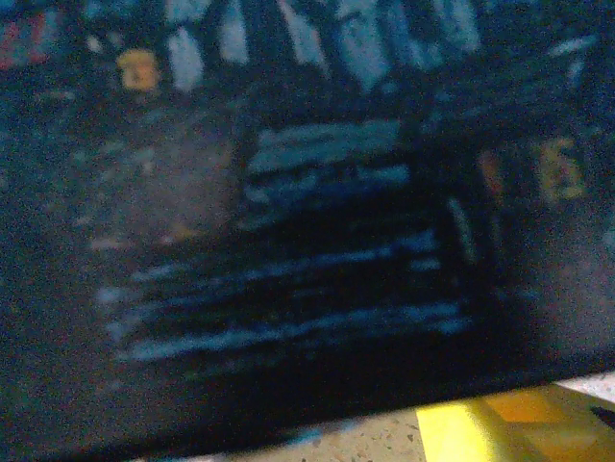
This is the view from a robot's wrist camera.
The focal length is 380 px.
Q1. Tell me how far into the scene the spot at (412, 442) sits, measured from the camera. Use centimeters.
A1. 10.2 centimeters.

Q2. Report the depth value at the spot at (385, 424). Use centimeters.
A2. 10.3 centimeters.

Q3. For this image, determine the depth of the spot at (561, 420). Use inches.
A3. 2.3 inches.

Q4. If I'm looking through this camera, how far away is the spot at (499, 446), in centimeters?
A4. 5.3 centimeters.

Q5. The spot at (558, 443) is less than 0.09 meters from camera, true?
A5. Yes.

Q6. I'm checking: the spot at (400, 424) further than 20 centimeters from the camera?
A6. No.

